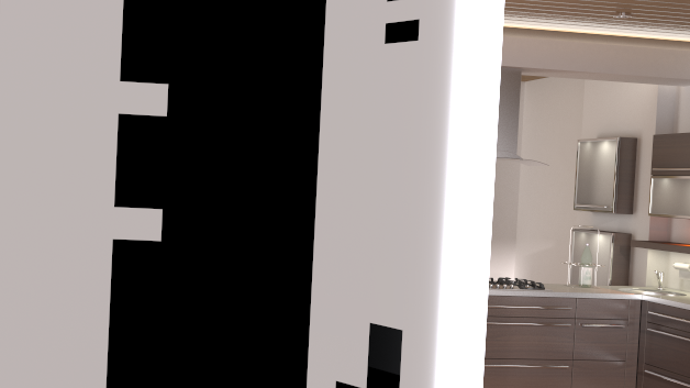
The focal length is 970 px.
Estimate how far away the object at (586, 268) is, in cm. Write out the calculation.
Endpoints: (586, 244), (586, 286)
Physical size ≈ 31.3 cm
Size in the image = 286 - 244 = 42 px
Distance from the camera = focal length × physical size / size in the image = 970 × 31.3 / 42 = 722.9 cm
